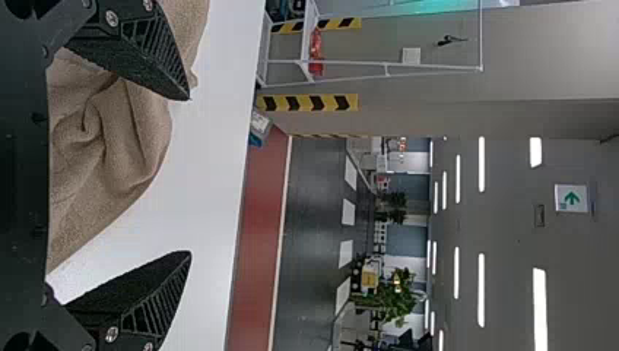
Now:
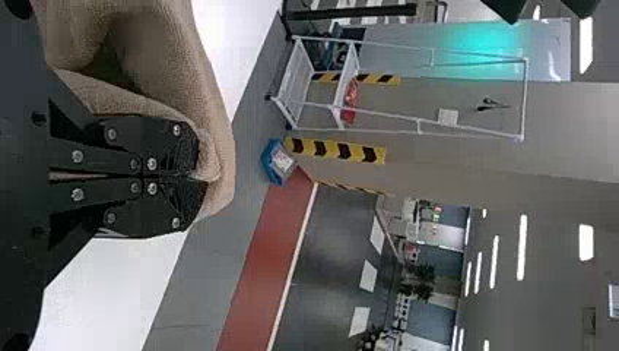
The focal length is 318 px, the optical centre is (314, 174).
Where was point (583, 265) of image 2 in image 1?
[533, 171]
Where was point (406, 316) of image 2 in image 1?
[385, 240]
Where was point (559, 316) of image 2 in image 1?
[516, 217]
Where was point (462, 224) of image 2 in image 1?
[425, 148]
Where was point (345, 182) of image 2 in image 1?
[320, 131]
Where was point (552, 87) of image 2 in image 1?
[505, 13]
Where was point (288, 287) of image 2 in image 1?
[281, 238]
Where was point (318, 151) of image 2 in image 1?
[292, 106]
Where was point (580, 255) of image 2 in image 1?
[531, 163]
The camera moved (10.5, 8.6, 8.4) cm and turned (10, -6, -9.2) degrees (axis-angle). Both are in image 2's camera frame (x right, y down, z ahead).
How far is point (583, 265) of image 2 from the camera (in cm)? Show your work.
Same point in image 1: (533, 171)
Lens distortion: small
Without the rotation = (533, 171) rotated by (-10, 6, 9.2) degrees = (585, 271)
Parallax in y = 271 - 265 = 6 px, too small to triangulate
Estimated depth ~ 331.2 cm
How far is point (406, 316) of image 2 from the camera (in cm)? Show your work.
Same point in image 1: (385, 240)
Lens distortion: small
Without the rotation = (385, 240) rotated by (-10, 6, 9.2) degrees = (409, 318)
Parallax in x = 409 - 406 = 3 px, too small to triangulate
Estimated depth ~ 1241.6 cm
